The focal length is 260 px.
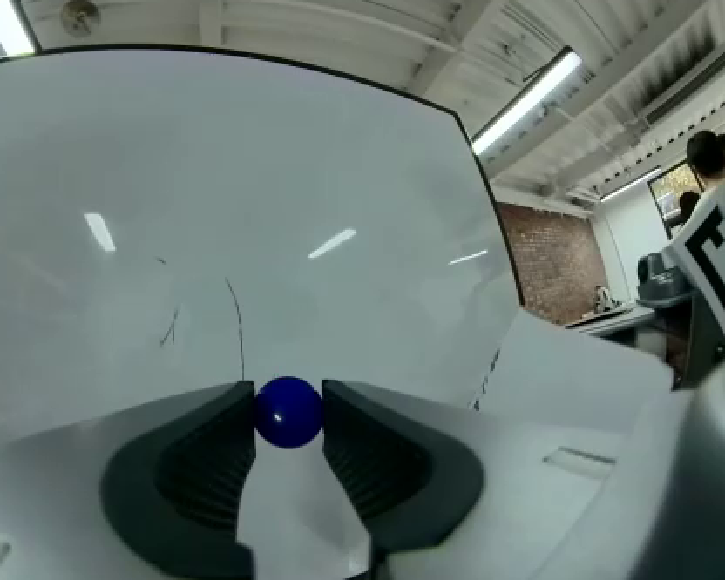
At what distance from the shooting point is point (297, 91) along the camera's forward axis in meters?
0.381

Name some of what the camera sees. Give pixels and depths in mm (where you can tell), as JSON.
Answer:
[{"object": "magnet", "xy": [290, 411], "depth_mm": 96}, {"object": "paper", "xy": [565, 375]}]

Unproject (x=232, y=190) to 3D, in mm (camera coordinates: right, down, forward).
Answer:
(-162, -127, 290)

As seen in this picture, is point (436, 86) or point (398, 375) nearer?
point (398, 375)

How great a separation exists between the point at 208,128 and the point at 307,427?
1.282 feet

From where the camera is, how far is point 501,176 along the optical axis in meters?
3.256

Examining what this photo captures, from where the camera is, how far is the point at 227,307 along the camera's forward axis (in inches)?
10.42

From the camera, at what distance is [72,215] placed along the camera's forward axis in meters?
0.175

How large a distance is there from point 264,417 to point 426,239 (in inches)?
15.89

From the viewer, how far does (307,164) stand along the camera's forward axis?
1.170ft

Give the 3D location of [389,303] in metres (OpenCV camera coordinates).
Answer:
(0.038, 0.020, 0.379)

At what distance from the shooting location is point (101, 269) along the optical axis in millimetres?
193

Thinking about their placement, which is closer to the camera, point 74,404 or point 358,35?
point 74,404

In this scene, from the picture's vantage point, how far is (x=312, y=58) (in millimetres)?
1339

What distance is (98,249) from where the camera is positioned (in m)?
0.192

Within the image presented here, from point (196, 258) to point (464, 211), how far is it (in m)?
0.495

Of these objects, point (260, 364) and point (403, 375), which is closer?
point (260, 364)

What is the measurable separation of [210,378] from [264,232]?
184 millimetres
